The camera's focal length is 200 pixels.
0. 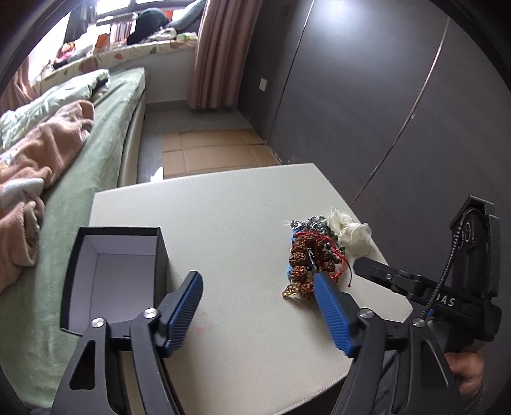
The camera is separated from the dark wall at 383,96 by forty-seven centimetres.
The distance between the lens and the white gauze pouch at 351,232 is twenty-eight centimetres.
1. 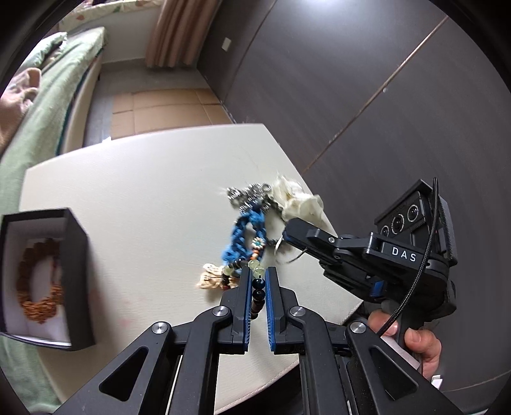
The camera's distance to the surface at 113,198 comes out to eighteen centimetres.
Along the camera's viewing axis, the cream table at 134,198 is nineteen centimetres out.
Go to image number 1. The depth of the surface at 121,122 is seventy-four centimetres.
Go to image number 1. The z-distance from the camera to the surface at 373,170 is fifty-one centimetres.
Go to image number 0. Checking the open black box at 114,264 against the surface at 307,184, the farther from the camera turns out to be the surface at 307,184.
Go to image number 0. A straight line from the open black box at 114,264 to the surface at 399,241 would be seventy-six centimetres long.
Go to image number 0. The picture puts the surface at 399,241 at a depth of fifty-five centimetres.
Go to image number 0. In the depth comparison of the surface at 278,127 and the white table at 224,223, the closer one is the white table at 224,223.
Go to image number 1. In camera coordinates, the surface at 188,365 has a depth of four centimetres.
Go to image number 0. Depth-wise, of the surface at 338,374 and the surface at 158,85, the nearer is the surface at 338,374.
